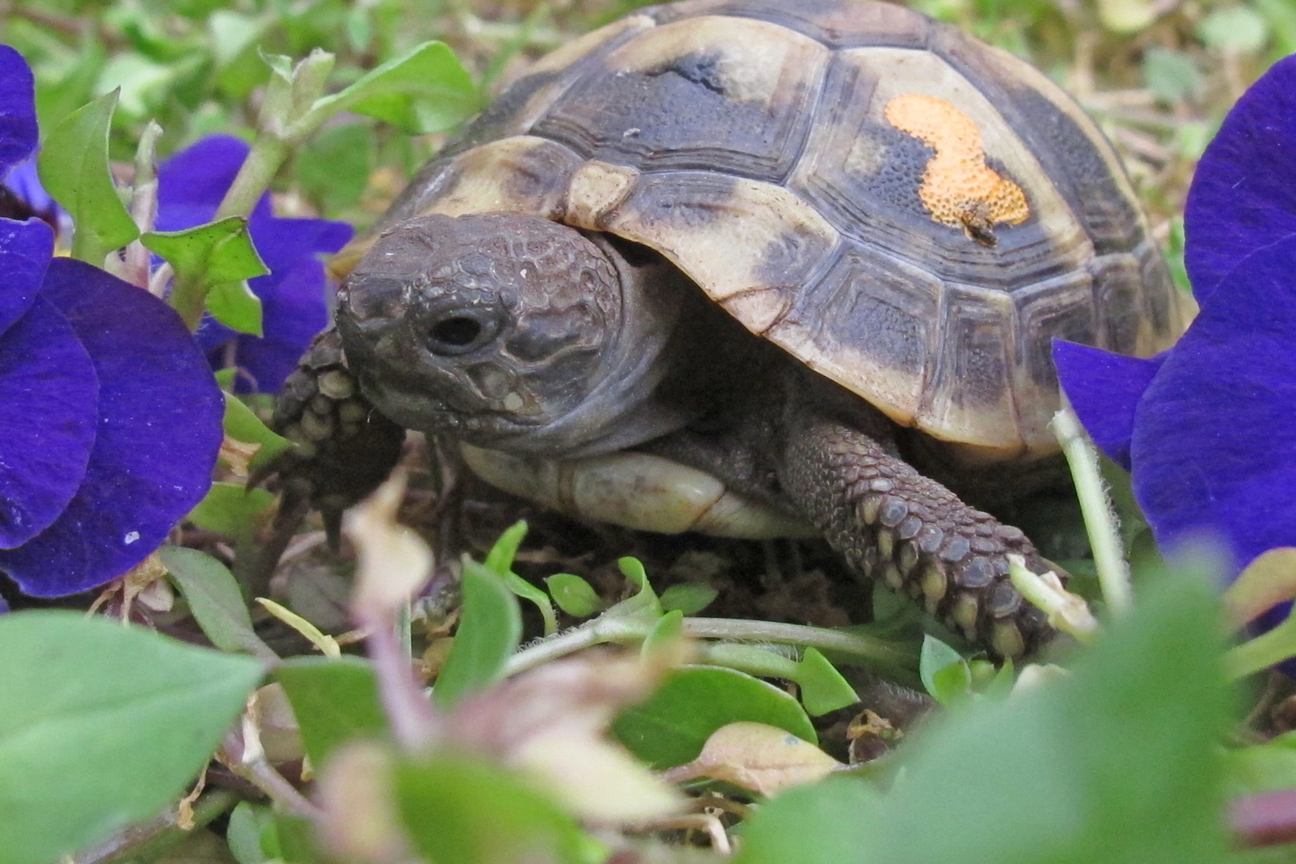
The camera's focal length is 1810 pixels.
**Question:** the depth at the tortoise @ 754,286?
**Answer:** 16.7 cm from the camera.

